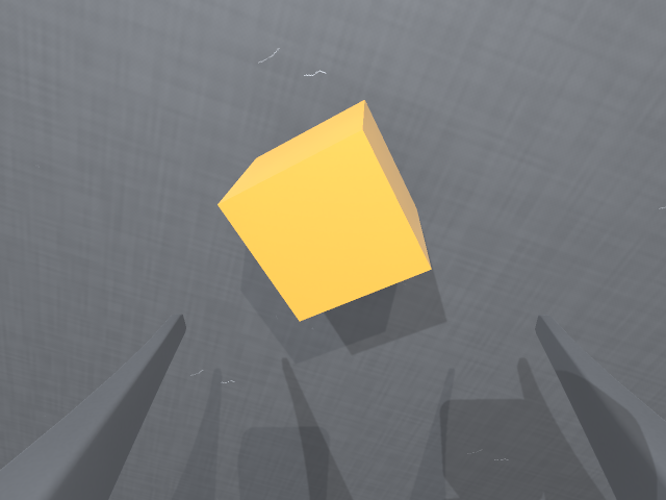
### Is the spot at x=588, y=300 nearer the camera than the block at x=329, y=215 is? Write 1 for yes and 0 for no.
0

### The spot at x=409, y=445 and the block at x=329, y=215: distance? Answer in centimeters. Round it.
17

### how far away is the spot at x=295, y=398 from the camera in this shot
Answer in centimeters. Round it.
22

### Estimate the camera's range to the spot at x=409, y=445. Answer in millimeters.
236

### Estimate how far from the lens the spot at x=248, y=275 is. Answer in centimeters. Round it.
19

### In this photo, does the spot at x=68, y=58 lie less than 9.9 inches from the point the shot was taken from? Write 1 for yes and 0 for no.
1

